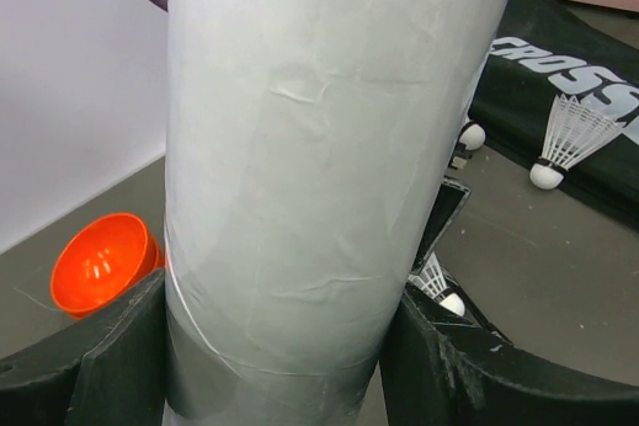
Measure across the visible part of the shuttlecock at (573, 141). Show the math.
Physical size ~ 7.6 cm
Edges: (547, 189), (591, 109)
Size in the image = sqrt((591 - 547)**2 + (189 - 109)**2) = 91 px
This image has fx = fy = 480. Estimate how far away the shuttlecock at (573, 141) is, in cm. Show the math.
Depth = focal length * physical size / size in the image = 480 * 7.6 / 91 = 40.1 cm
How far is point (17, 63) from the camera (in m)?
0.592
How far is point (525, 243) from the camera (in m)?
0.414
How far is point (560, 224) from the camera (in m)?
0.414
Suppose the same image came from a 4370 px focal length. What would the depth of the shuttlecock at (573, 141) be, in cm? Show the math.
Depth = focal length * physical size / size in the image = 4370 * 7.6 / 91 = 365.0 cm
